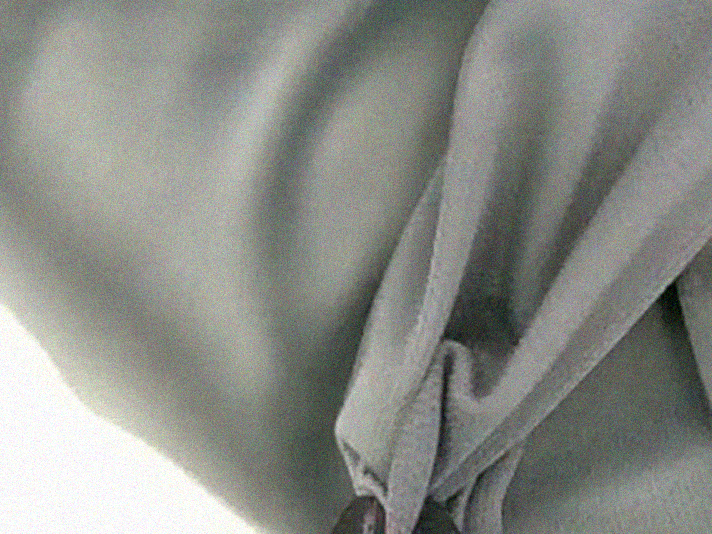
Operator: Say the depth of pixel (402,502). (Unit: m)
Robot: roughly 0.121 m
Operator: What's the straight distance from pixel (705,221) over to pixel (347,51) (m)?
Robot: roughly 0.056 m
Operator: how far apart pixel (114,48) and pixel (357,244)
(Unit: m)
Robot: roughly 0.047 m
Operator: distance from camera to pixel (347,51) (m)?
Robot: roughly 0.147 m
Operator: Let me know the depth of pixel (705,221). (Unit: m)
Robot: roughly 0.130 m
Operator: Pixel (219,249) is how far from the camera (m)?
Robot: roughly 0.152 m
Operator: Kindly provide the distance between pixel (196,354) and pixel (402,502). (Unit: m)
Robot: roughly 0.048 m
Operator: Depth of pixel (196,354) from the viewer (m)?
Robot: roughly 0.155 m
